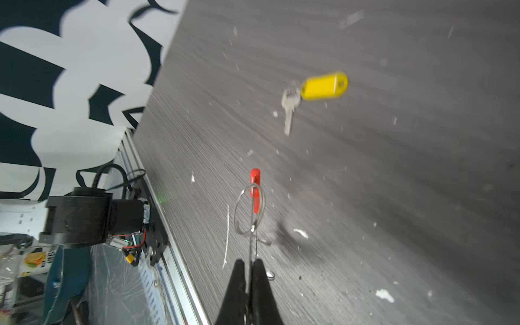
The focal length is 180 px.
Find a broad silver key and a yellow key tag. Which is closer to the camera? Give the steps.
Broad silver key: at (291, 96), depth ≈ 22.0 cm
Yellow key tag: at (327, 86), depth ≈ 19.1 cm
Depths: 19.1 < 22.0
Closer to the camera: yellow key tag
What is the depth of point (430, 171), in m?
0.136
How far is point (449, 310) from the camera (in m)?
0.121
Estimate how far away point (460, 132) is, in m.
0.130
